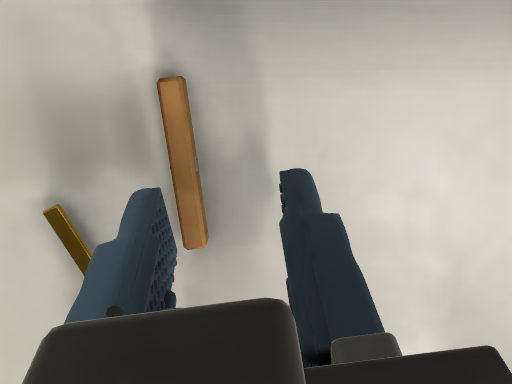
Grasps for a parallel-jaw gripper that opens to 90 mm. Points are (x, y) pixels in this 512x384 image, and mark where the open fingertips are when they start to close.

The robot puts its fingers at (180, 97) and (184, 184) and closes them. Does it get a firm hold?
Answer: No

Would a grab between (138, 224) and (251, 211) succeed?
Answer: Yes

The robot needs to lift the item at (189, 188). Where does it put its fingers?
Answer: [[147, 167], [225, 159]]

